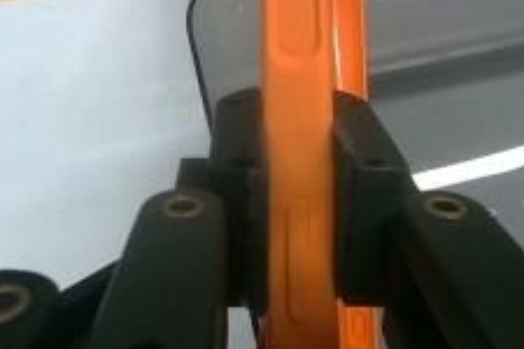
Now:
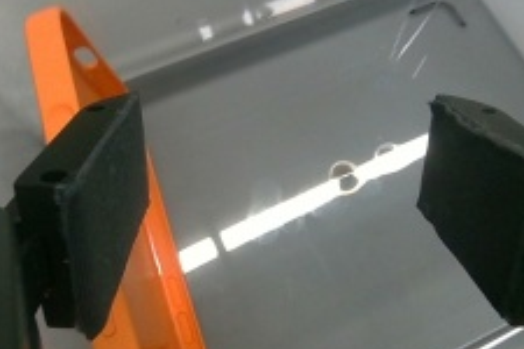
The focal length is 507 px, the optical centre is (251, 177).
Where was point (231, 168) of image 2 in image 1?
hidden
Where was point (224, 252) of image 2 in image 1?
hidden
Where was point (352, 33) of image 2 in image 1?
[520, 79]
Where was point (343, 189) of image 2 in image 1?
hidden
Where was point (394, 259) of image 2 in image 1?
out of view
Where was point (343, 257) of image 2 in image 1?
hidden
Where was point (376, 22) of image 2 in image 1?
out of view
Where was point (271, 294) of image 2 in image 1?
hidden
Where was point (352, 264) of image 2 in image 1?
hidden
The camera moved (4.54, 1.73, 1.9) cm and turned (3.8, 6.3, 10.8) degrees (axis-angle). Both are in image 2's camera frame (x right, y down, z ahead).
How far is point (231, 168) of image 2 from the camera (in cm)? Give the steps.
Same point in image 1: hidden, so can't triangulate
Estimated depth ≈ 21.7 cm
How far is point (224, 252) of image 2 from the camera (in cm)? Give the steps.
Same point in image 1: hidden, so can't triangulate
Estimated depth ≈ 20.4 cm
